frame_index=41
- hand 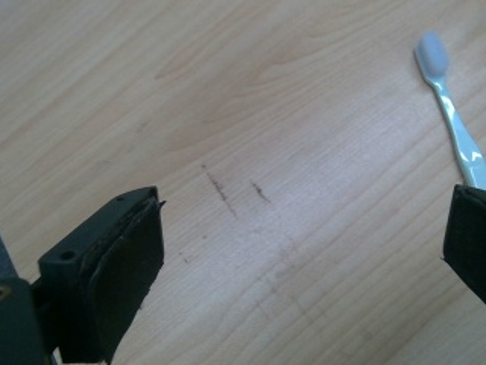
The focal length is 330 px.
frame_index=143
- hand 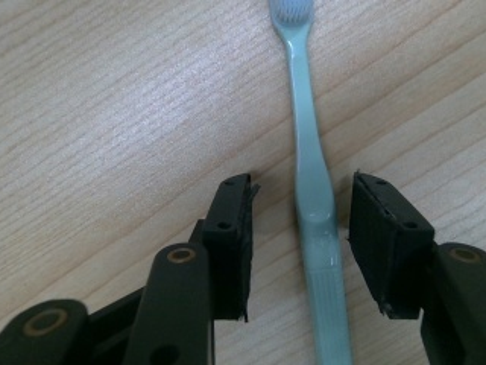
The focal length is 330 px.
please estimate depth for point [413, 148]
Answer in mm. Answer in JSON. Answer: {"answer_mm": 103}
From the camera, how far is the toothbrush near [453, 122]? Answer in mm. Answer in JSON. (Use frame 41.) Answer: {"answer_mm": 182}
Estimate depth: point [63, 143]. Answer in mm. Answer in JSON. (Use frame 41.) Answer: {"answer_mm": 258}
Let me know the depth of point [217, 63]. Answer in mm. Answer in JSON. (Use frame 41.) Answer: {"answer_mm": 238}
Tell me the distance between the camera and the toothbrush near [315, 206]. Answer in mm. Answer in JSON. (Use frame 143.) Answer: {"answer_mm": 104}
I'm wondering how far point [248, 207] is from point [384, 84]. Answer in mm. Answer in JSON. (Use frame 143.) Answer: {"answer_mm": 58}
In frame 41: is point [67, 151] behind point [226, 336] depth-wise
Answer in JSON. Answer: {"answer": true}
